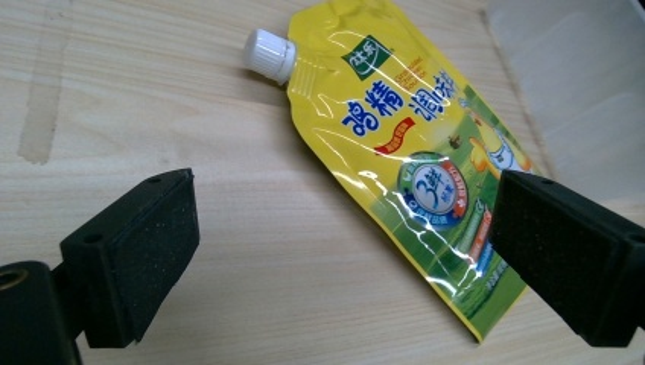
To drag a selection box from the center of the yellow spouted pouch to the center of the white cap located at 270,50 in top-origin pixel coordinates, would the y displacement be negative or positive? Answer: negative
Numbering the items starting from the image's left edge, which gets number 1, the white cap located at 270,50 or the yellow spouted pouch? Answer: the white cap
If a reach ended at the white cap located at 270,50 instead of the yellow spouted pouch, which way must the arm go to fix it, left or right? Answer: right
